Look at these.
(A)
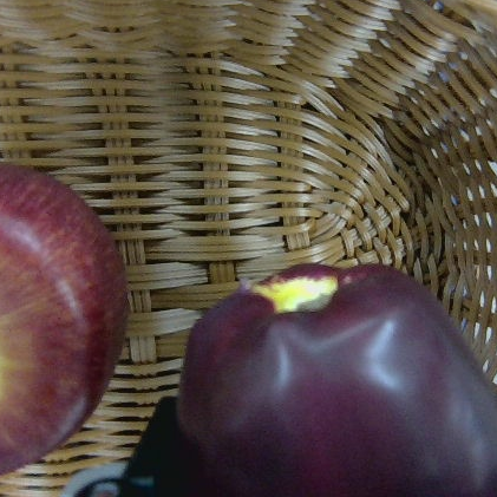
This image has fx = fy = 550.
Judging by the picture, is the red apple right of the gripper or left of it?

left

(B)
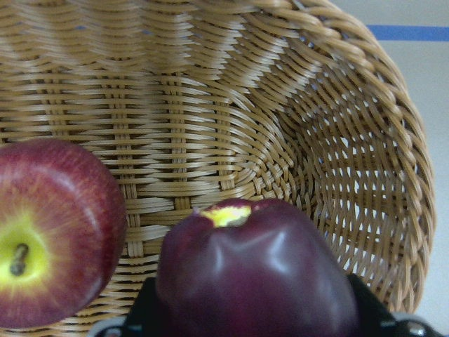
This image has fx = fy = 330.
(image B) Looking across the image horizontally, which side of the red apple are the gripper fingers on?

right

